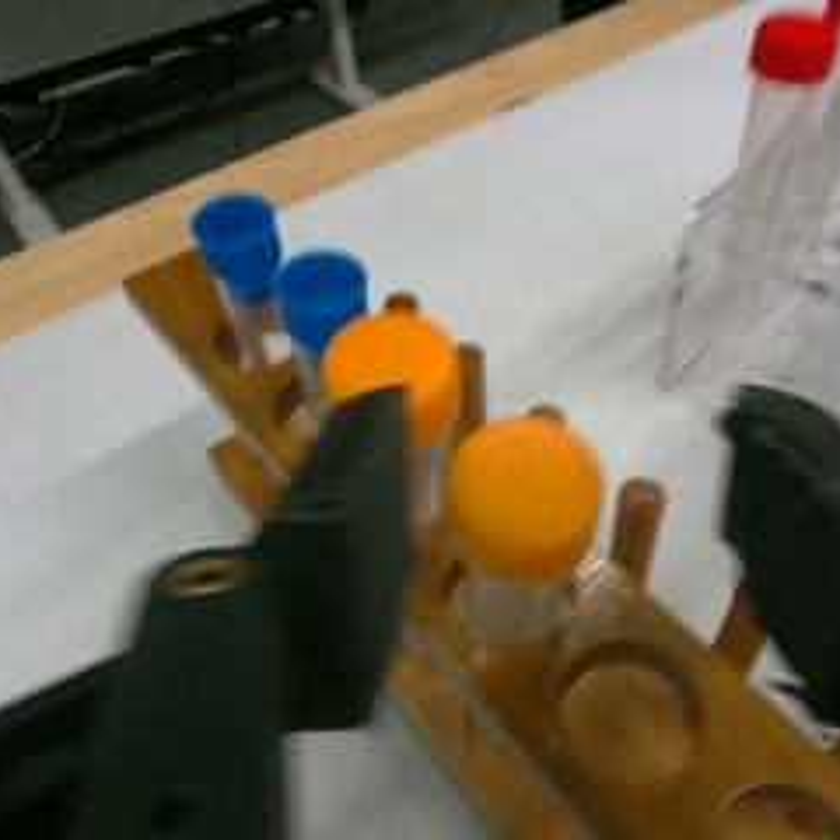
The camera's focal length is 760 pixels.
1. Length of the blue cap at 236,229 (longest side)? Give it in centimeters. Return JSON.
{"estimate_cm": 2.1}
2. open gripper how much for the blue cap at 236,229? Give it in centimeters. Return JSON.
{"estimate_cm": 1.4}
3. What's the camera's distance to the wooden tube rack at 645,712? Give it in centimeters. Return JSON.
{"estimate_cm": 12.8}
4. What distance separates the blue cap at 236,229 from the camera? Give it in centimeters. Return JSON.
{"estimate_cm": 15.1}
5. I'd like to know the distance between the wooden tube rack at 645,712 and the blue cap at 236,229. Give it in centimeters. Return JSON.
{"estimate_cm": 11.9}
